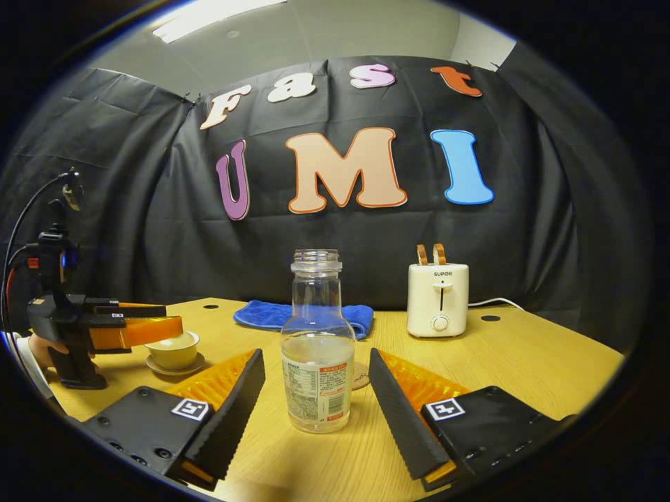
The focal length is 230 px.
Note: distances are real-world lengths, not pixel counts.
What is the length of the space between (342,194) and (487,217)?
1.492 ft

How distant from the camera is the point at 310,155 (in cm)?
70.2

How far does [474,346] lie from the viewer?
0.32 m

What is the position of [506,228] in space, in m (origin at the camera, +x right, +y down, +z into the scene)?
(0.515, -0.080, 0.522)

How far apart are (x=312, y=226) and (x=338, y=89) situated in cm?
67.4

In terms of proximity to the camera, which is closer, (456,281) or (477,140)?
(456,281)

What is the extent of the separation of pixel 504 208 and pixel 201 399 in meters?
0.77

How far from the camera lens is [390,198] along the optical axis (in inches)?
24.90

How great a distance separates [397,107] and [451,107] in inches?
8.07

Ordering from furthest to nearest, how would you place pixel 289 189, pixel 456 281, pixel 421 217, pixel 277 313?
pixel 289 189
pixel 421 217
pixel 277 313
pixel 456 281

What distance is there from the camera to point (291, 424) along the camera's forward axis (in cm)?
15.6

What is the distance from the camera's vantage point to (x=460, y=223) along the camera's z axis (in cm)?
57.1

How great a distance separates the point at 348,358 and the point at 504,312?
58.9cm

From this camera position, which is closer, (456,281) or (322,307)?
(322,307)

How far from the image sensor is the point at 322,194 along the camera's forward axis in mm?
693

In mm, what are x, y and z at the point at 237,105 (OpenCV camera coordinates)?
(-488, -874, 850)

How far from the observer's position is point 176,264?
2.667ft

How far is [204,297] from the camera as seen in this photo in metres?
0.82

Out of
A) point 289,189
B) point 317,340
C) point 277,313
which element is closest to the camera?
point 317,340

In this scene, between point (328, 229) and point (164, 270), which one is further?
point (164, 270)

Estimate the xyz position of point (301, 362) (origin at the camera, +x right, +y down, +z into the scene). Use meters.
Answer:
(-0.022, 0.088, 0.137)

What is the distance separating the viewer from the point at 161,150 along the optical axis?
2.911 ft

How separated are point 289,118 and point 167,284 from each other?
3.216 ft
